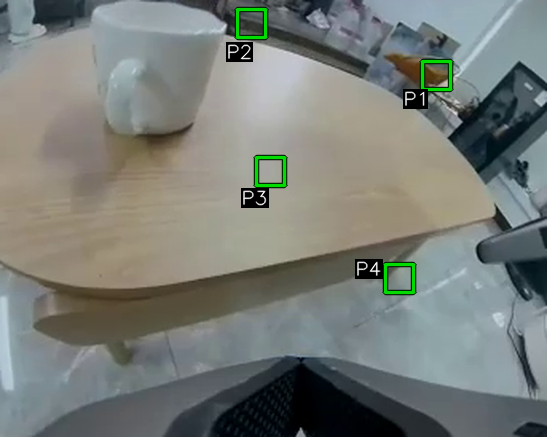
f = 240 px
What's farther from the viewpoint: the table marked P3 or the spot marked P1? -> I think the spot marked P1.
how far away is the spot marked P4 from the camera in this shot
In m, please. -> I'd estimate 0.900 m.
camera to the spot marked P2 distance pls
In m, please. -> Looks like 1.988 m.
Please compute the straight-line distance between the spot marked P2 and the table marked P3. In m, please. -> roughly 2.553 m
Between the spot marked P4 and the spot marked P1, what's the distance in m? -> approx 1.788 m
